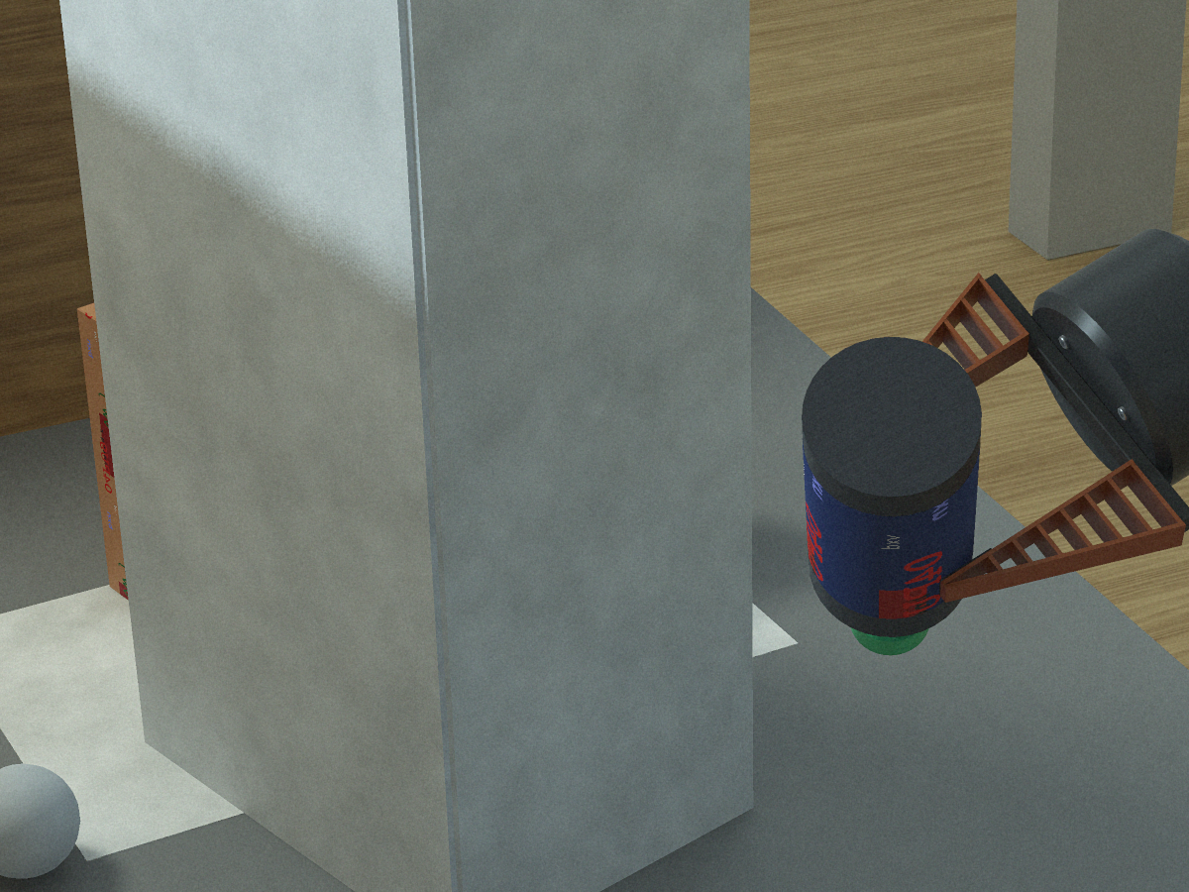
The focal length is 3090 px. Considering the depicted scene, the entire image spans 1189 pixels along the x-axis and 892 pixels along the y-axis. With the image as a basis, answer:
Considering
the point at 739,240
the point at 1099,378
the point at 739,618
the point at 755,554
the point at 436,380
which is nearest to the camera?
the point at 1099,378

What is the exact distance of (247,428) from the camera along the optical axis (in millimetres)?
1452

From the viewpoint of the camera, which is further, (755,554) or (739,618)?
(755,554)

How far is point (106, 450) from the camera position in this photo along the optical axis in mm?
1737

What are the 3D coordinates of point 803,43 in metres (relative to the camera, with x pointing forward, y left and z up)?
(4.668, -0.316, 0.609)

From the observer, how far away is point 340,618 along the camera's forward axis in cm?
144.4

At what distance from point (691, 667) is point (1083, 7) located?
2447mm

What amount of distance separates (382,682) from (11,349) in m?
0.68

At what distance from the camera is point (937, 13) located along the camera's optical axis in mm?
4766

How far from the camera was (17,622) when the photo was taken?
1.76 meters

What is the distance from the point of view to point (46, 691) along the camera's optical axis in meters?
1.70

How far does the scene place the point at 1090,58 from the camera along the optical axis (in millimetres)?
3836

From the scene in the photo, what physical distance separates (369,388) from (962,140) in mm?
3044

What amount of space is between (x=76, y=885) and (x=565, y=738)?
0.27 meters

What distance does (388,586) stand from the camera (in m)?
1.40

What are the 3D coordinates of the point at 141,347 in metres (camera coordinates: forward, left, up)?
(1.504, 0.221, 0.048)

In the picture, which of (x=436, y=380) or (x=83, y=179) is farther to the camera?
(x=83, y=179)
